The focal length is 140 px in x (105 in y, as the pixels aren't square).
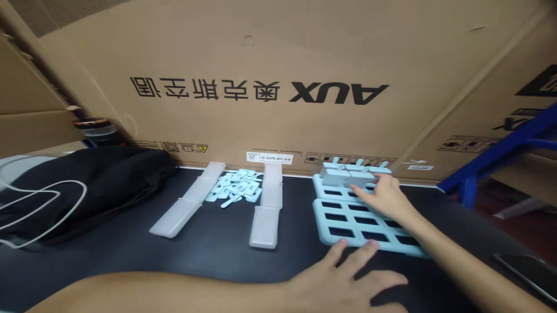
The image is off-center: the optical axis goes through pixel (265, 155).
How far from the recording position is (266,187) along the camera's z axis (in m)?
0.362

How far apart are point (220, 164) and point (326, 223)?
360mm

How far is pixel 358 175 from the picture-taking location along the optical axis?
14.33 inches

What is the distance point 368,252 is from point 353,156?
0.970 feet

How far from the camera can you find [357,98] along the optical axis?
0.301 m

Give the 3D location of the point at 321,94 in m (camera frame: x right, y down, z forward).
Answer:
(0.123, -0.179, 0.305)

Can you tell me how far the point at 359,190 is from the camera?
1.098 ft

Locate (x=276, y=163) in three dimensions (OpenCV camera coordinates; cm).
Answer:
(3.2, 3.2, 42.9)

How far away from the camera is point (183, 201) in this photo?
319 mm

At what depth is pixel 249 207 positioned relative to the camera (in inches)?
13.59

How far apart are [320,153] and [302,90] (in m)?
0.223

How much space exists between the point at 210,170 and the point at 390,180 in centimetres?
47.6

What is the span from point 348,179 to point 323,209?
0.150 meters

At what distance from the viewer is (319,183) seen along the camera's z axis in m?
0.414

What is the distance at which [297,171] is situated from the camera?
49.2cm

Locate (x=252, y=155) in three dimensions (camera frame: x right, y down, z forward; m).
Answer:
(-0.043, -0.004, 0.438)

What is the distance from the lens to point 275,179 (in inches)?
15.08

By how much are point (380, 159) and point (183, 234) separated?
0.557 meters
